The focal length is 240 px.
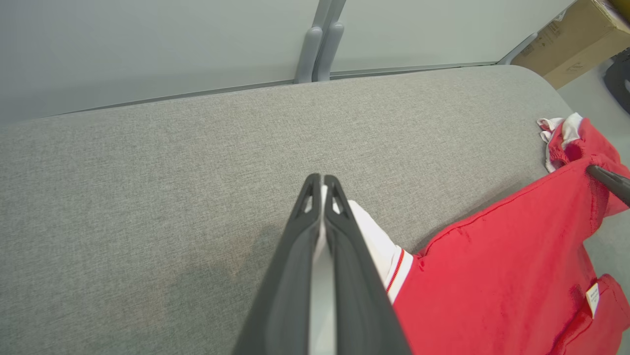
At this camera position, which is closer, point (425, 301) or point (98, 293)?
point (98, 293)

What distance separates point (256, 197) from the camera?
194 millimetres

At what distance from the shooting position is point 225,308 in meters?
0.157

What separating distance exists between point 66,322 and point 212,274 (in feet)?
0.288

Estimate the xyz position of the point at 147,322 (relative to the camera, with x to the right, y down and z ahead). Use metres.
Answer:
(-0.103, 0.093, 0.145)

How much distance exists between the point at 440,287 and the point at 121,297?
0.236m

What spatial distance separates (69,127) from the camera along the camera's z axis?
187mm

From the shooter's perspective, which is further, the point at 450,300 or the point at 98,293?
the point at 450,300

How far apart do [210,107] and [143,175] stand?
83 mm

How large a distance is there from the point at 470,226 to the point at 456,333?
0.094 m

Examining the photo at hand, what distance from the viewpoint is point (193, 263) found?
6.48 inches

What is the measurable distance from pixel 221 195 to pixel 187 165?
0.123 feet

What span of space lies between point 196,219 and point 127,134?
0.098m

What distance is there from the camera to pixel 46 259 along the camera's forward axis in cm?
14.5

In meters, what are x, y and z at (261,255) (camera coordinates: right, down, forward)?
(-0.038, 0.061, 0.176)

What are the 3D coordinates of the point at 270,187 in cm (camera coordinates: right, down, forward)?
(-3.6, 1.3, 20.1)

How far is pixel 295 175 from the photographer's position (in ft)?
0.696

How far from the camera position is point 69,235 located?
0.508 feet

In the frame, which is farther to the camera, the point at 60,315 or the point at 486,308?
the point at 486,308

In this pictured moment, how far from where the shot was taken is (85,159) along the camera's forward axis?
0.591ft

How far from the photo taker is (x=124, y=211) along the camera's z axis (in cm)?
17.0
